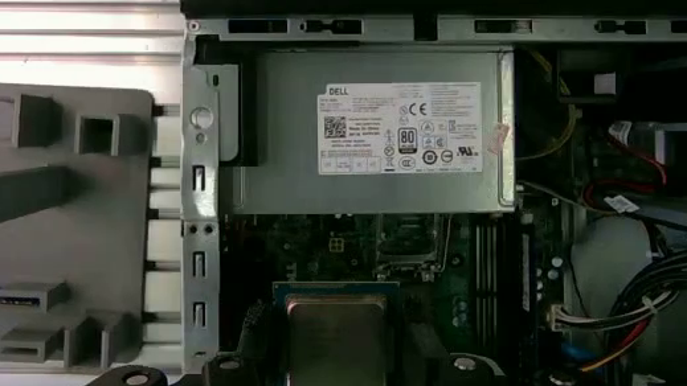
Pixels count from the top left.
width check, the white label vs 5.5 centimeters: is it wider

nope

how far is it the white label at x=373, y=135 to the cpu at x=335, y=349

11.8 centimeters

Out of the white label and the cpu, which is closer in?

the cpu

